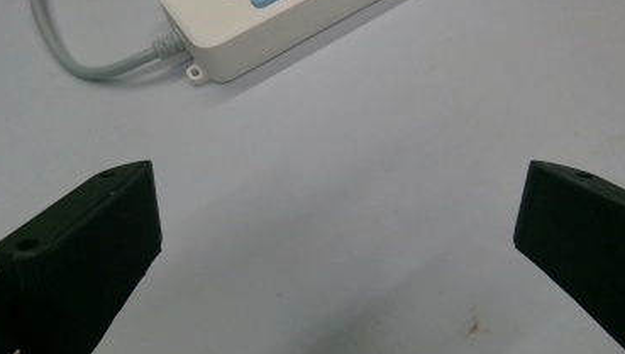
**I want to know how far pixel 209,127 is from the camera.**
~7.9 in.

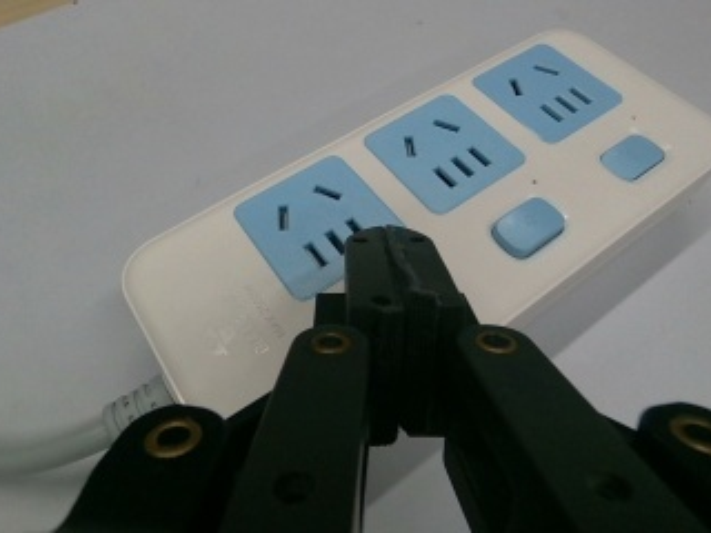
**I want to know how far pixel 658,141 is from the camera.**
~5.4 in.

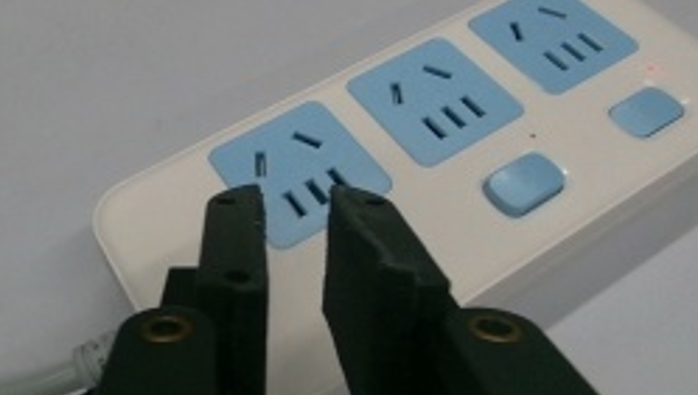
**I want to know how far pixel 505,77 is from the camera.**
~6.7 in.

